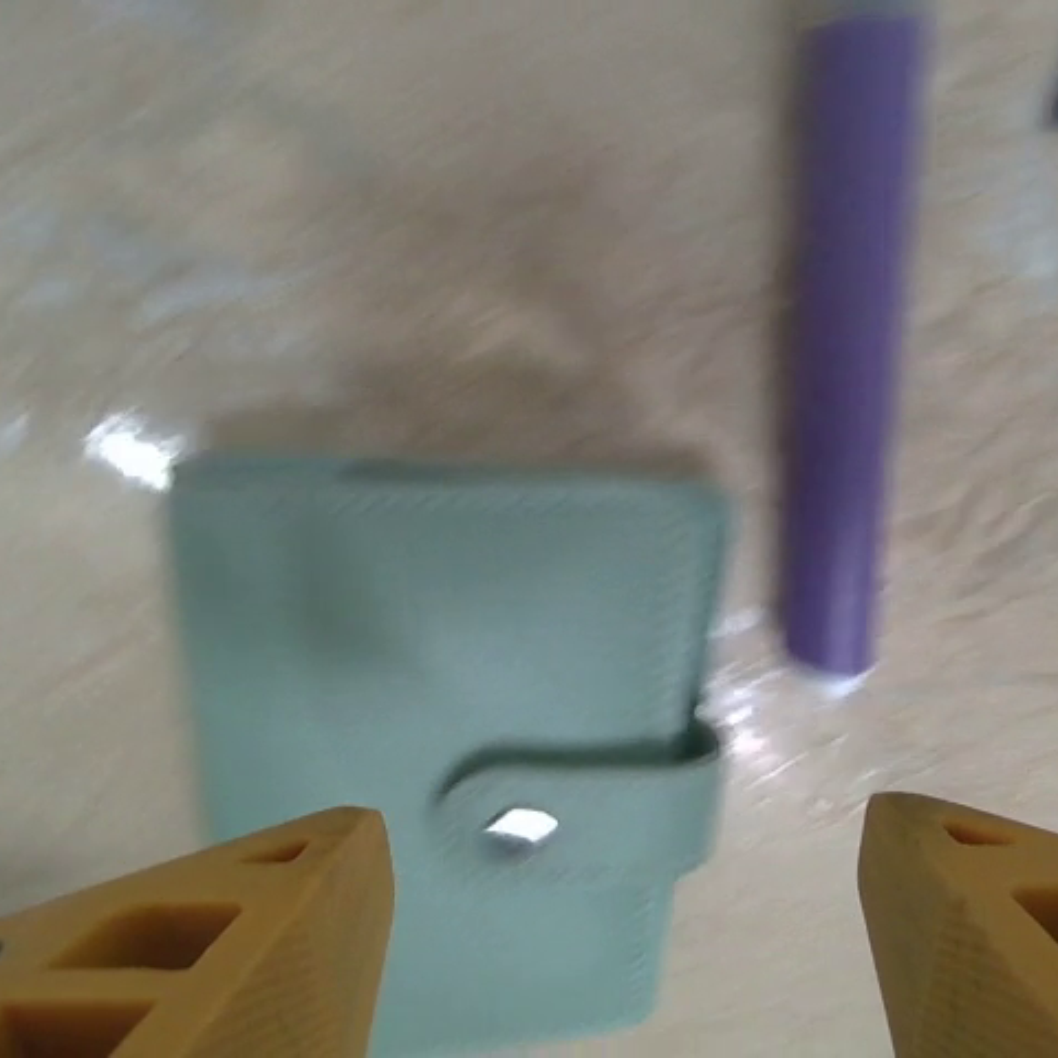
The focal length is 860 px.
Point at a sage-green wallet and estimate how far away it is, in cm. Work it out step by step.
Position in the image: (444, 662)
Endpoints: (194, 753), (721, 767)
Size in the image = sqrt((721 - 194)^2 + (767 - 753)^2) = 527 px
True size: about 7.9 cm
Distance = focal length * true size / size in the image = 860 * 7.9 / 527 = 12.9 cm
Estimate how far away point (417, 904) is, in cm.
13.5
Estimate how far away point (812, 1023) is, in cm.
19.1
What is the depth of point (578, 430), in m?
0.131
